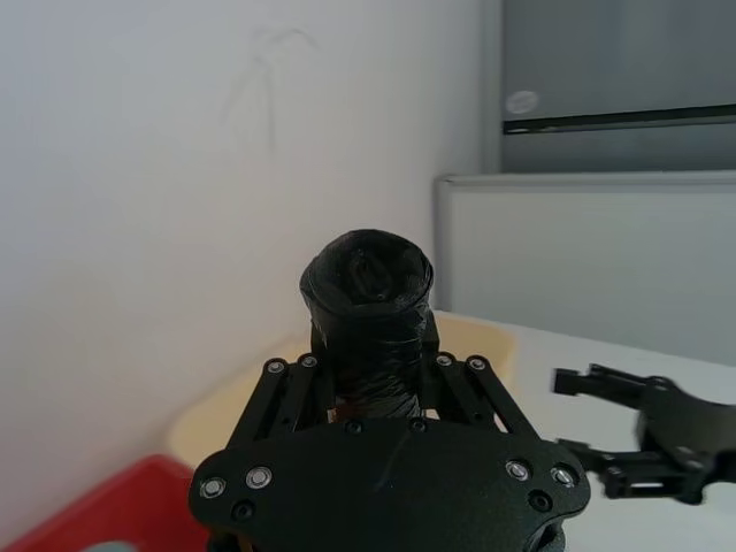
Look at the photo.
What distance separates the surface at (303, 81) from the camera in inches? Format: JSON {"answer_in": 21.2}
Of the surface at (354, 338) and the surface at (319, 184), which sits deeper in the scene? Format: JSON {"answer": "surface at (319, 184)"}
Does the camera see the surface at (405, 59) at a greater distance than the surface at (455, 529)? Format: JSON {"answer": true}
Please report the distance between the lens and the surface at (378, 121). Give it in inches. Format: JSON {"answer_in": 27.1}
